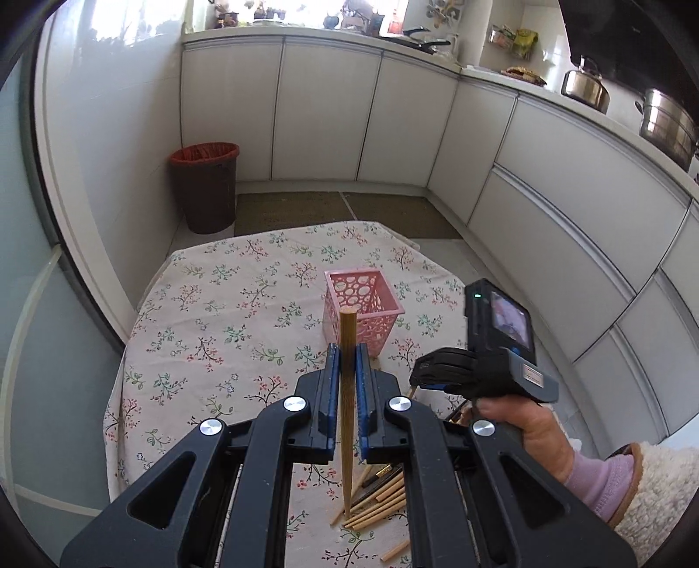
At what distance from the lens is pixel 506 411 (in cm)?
15.5

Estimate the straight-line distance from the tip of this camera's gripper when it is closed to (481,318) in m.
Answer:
0.136

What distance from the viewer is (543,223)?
2.339ft

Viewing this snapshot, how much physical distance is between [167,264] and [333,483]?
1.471 ft

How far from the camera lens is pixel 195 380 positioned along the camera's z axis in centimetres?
28.8

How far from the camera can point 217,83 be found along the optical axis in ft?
2.345

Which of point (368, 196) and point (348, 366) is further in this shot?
point (368, 196)

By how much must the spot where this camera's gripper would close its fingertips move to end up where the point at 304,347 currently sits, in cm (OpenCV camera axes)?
(-6.2, 4.9, 22.7)

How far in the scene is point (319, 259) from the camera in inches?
18.99

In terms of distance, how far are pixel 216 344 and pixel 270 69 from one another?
3.266 feet

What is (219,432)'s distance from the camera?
0.062m

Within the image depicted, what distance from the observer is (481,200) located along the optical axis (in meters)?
0.984

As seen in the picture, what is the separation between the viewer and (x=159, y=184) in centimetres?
68.2

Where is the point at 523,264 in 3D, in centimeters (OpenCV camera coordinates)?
(62.4, -7.7, 82.5)

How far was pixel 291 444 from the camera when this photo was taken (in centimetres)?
6.4

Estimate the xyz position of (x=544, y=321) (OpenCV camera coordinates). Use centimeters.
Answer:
(66.7, 12.3, 74.5)

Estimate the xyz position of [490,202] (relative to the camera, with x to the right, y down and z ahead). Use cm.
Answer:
(56.3, -33.4, 93.6)

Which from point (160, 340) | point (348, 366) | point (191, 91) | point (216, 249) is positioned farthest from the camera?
point (191, 91)

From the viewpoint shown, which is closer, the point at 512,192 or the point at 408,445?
the point at 408,445

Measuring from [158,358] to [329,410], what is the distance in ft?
1.126

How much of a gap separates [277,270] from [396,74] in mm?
1011

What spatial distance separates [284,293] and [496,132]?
1004mm

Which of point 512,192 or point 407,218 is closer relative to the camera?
point 512,192

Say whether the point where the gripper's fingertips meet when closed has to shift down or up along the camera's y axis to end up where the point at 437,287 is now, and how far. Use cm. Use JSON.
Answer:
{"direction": "up", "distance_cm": 3.2}

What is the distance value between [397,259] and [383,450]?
0.482m

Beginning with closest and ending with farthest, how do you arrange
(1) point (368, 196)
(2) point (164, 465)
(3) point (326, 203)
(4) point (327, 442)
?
(2) point (164, 465), (4) point (327, 442), (3) point (326, 203), (1) point (368, 196)

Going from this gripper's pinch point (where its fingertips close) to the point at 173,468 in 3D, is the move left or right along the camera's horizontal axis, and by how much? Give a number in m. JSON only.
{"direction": "left", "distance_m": 0.044}
